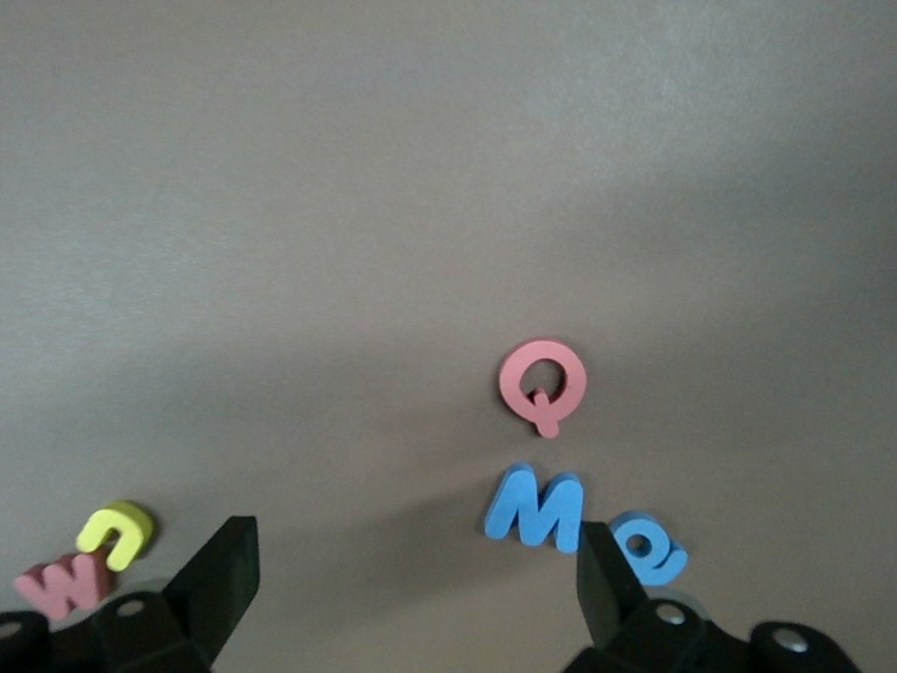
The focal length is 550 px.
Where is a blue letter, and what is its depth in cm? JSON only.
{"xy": [515, 501], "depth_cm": 21.4}
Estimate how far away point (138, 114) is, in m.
0.196
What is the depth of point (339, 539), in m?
0.227
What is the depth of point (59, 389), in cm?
21.6
